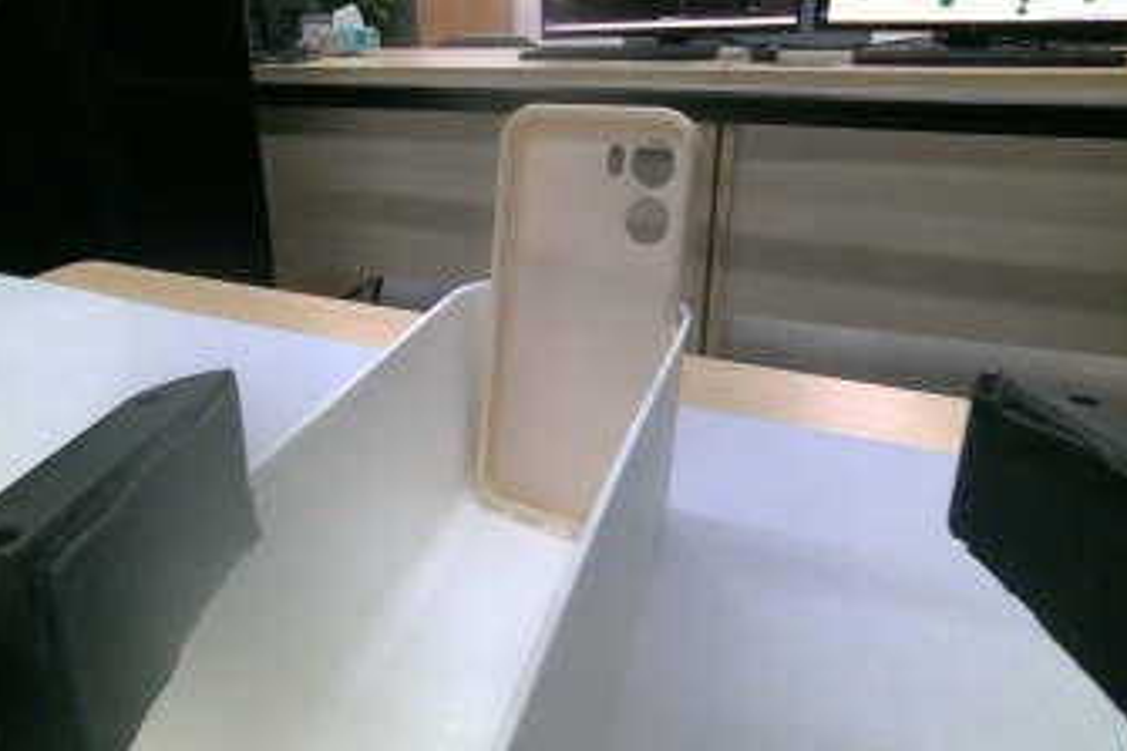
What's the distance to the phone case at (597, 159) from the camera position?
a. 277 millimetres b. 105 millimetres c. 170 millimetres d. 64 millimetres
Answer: a. 277 millimetres
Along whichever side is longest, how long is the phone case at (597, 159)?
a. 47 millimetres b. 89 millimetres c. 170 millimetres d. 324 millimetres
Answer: c. 170 millimetres
